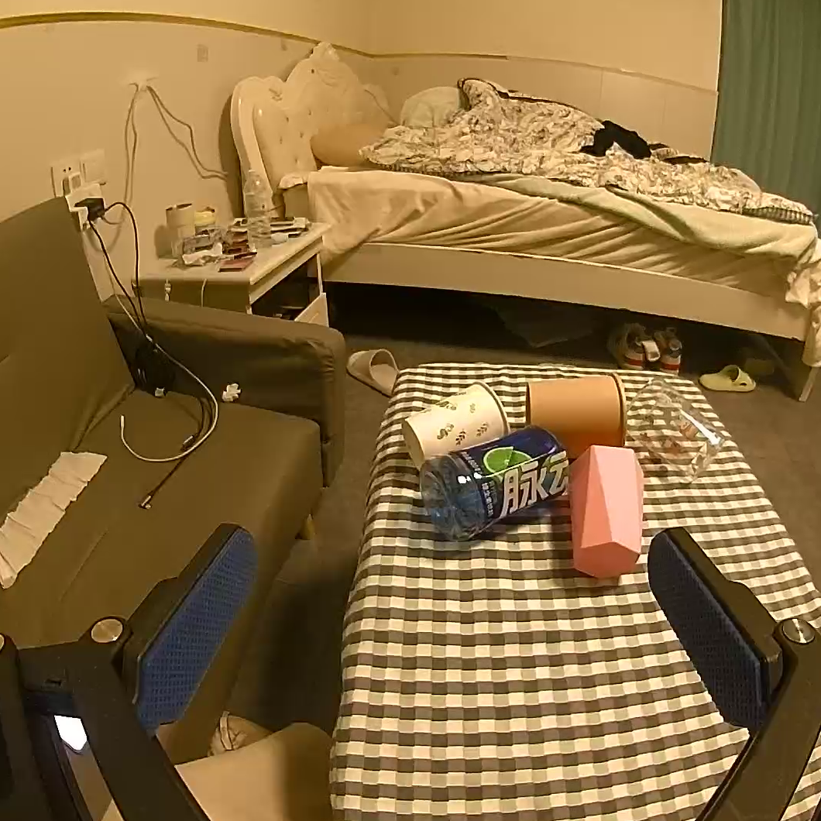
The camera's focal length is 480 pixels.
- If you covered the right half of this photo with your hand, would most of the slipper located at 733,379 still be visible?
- no
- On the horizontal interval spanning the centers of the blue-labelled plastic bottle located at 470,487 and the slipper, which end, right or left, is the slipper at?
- right
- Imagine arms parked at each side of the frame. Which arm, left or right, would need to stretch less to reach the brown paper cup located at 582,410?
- right
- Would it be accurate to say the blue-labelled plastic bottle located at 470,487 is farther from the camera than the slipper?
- no
